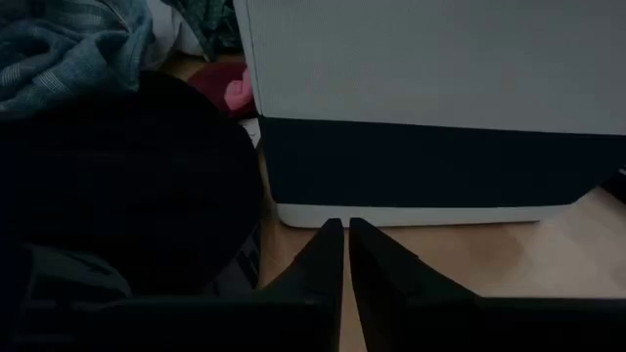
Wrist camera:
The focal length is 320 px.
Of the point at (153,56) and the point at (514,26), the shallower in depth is the point at (514,26).
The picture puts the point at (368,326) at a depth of 8 cm.
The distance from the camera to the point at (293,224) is 21 cm.
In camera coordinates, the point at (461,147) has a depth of 17 cm.
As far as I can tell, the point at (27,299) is 9 cm from the camera.
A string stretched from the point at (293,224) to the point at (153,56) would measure 20 cm.
